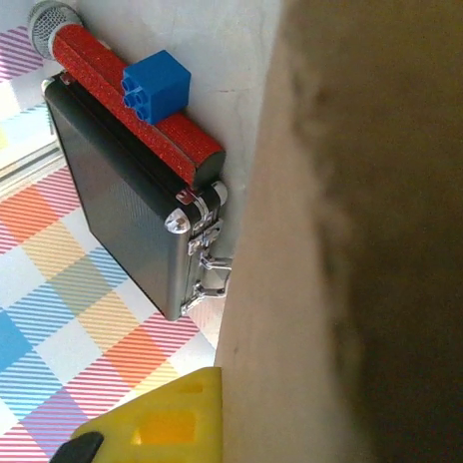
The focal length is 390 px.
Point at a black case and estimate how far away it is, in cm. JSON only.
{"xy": [136, 200], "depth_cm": 34.3}
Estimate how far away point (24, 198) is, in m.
0.756
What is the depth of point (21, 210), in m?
0.750
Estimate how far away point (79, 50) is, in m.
0.332
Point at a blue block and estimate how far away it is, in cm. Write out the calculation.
Position in the image: (156, 84)
Edge pixels: (124, 103), (188, 71)
Size in the image = sqrt((188 - 124)^2 + (103 - 71)^2) = 72 px
Real size ≈ 5.3 cm
Distance = focal length * real size / size in the image = 390 * 5.3 / 72 = 28.7 cm
